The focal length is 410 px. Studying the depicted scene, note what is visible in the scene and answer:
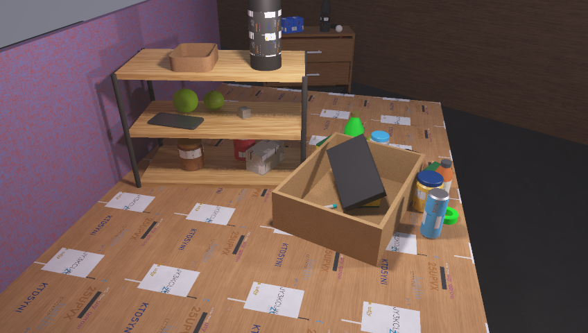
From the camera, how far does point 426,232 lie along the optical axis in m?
1.091

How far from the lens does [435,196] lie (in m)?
1.034

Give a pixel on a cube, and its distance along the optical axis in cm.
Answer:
(244, 112), 126.8 cm

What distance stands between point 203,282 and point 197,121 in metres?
0.501

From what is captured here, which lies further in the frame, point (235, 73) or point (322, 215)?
point (235, 73)

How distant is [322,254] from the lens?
1.043 m

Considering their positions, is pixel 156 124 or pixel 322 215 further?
pixel 156 124

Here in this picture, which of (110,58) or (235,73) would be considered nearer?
(235,73)

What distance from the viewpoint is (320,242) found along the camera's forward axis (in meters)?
1.068

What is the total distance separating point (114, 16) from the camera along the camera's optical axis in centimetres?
120.1

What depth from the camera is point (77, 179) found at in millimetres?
1129

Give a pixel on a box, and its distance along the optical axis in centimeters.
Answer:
(356, 173), 117.7 centimeters

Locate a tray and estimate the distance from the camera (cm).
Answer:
[193, 62], 110.7 cm

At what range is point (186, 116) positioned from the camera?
4.183ft

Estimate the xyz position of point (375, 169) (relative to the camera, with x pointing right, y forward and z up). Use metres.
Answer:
(0.229, 1.153, -0.009)

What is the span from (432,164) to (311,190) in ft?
1.406

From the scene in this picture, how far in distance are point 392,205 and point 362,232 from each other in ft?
0.362

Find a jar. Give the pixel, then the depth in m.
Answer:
[423,187], 1.151 m

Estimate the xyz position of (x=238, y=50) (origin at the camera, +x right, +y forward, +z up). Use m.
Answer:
(-0.177, 1.297, 0.365)

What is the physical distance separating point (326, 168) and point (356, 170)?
192mm

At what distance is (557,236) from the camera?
6.928ft
